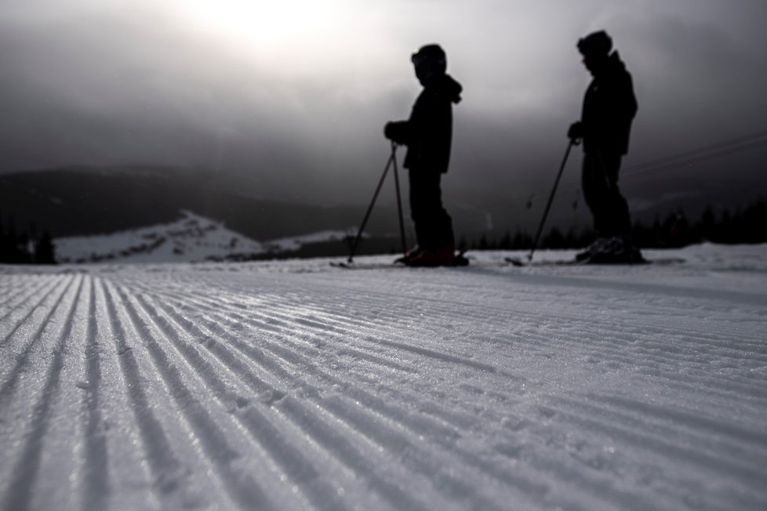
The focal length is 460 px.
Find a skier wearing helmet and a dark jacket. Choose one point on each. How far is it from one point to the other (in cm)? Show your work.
Skier wearing helmet: at (605, 148), depth ≈ 361.2 cm
Dark jacket: at (608, 109), depth ≈ 355.9 cm
Difference across the image ≈ 29.0 cm
Depth difference = 361.2 - 355.9 = 5.3 cm
Distance = sqrt(difference across the image^2 + depth difference^2) = sqrt(29.0^2 + 5.3^2) = 29.5 cm
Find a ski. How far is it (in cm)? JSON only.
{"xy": [593, 263], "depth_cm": 340.0}
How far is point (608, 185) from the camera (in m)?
3.600
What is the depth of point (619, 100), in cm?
353.1
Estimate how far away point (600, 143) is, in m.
3.618
